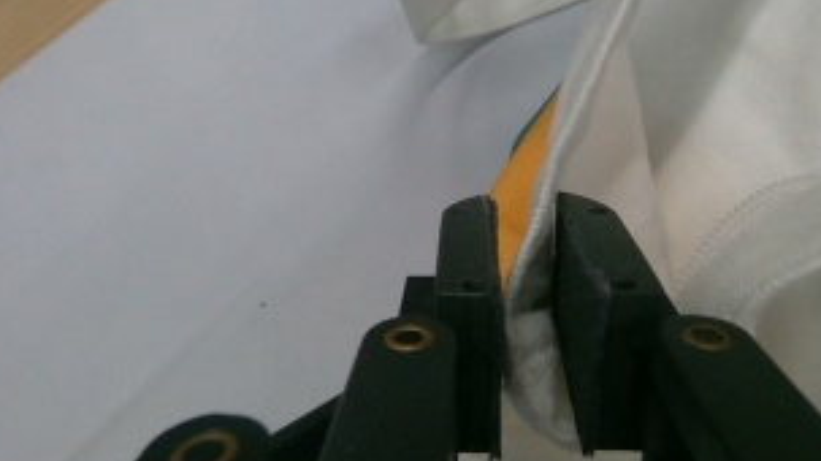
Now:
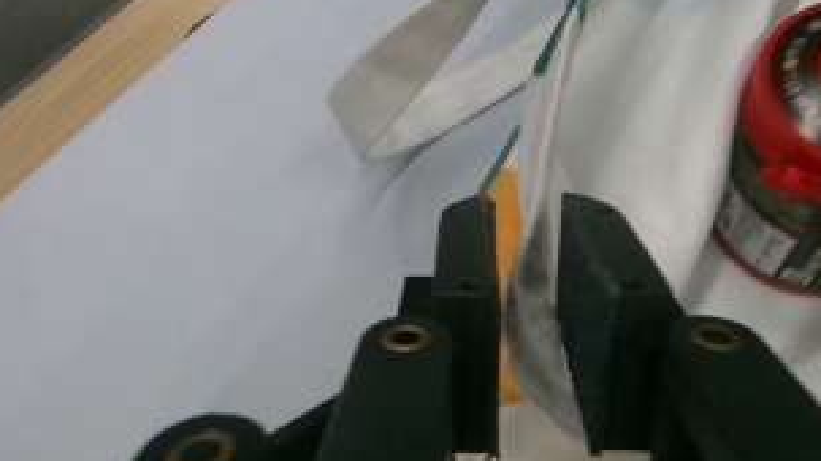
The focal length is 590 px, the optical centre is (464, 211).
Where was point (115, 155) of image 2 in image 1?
[150, 23]
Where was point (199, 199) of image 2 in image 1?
[239, 76]
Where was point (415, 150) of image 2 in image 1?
[481, 38]
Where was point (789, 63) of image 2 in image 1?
out of view
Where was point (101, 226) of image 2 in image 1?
[133, 95]
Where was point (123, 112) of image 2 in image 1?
out of view
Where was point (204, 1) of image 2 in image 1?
out of view
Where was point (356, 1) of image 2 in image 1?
out of view
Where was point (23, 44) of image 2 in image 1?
out of view
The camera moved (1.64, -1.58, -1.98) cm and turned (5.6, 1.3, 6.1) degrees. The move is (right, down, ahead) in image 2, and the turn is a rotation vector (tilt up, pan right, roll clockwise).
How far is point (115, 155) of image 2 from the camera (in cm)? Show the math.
In image 1: (150, 23)
Lens distortion: small
Corrected for the turn = (150, 23) rotated by (-5.6, -1.3, -6.1) degrees = (125, 117)
Shift in y = 117 - 155 = -38 px
Pixels from centre = 117 - 211 = -94 px
Depth = (focal length * move down - pixels from centre * move ahead) / shift = (590 * (-1.58) - (-94) * (-1.98)) / (-38) = (-932.2 - 186.12) / (-38) = -1118.32 / (-38) = 29.4 cm
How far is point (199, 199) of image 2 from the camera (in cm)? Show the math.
In image 1: (239, 76)
Lens distortion: small
Corrected for the turn = (239, 76) rotated by (-5.6, -1.3, -6.1) degrees = (217, 160)
Shift in y = 160 - 199 = -39 px
Pixels from centre = 160 - 211 = -51 px
Depth = (focal length * move down - pixels from centre * move ahead) / shift = (590 * (-1.58) - (-51) * (-1.98)) / (-39) = (-932.2 - 100.98) / (-39) = -1033.18 / (-39) = 26.5 cm
